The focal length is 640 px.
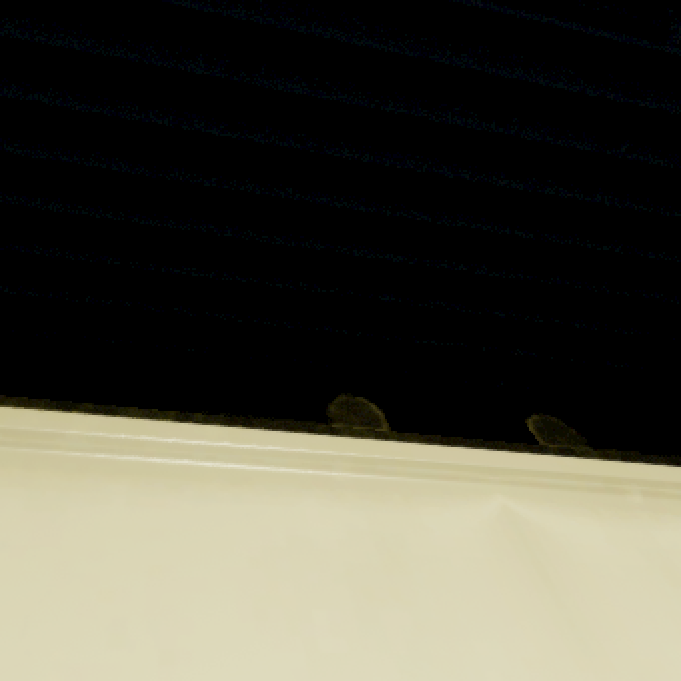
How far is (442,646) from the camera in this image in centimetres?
69

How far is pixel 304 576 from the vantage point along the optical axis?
71 centimetres

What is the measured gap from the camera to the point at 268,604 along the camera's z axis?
0.67 metres

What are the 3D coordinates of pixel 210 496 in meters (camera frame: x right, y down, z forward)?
(-0.16, 0.18, 0.77)

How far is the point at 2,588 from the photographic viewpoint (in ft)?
1.96

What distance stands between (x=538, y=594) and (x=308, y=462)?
30 cm

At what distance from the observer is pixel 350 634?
0.67 m

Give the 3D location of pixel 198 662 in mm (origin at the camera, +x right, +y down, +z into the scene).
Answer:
(-134, 291, 599)

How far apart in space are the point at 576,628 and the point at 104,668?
0.50 meters

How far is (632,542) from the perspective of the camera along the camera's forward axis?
0.92m

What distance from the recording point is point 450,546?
0.82m

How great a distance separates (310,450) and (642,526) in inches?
18.6

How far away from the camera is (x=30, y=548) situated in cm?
64

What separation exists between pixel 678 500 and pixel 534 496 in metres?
0.24

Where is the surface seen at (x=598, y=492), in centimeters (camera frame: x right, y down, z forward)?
(36, 21, 99)

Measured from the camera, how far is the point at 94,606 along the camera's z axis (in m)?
0.61

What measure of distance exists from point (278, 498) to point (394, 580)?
0.16m
